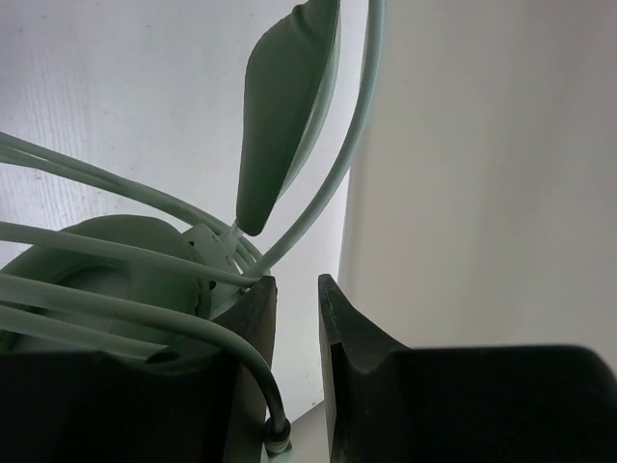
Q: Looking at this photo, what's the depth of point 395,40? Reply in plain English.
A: Point 395,40 sits about 55.0 centimetres away.
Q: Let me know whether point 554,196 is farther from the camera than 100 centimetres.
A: No
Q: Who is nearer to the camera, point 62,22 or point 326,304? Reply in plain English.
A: Point 326,304 is nearer.
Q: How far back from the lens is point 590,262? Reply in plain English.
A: 44.4 centimetres from the camera.
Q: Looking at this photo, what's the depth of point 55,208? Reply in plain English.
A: Roughly 34.3 centimetres from the viewpoint.
